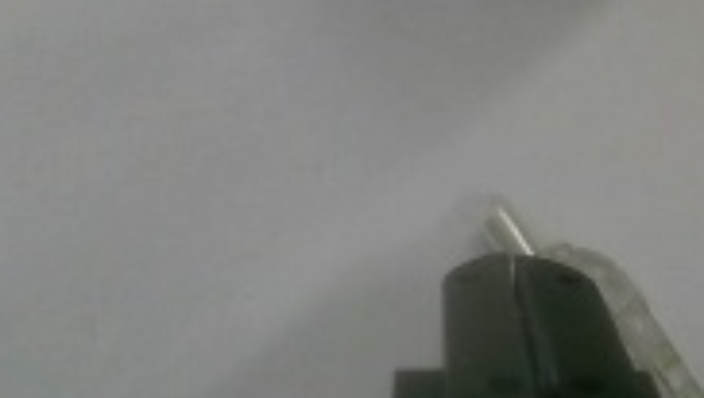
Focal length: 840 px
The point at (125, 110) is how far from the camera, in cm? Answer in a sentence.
The z-distance from the camera to the point at (125, 110) is 13.1 centimetres.

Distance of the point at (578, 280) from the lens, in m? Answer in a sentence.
From the viewpoint of this photo, the point at (578, 280) is 0.091 metres away.

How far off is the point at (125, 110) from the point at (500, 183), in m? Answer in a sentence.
The estimated distance from the point at (125, 110) to the point at (500, 183) is 0.057 metres.

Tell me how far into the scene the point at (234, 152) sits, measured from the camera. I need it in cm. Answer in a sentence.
The point at (234, 152) is at a depth of 12.7 centimetres.

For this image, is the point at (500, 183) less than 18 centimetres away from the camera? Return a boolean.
true

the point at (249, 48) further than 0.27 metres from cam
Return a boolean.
false

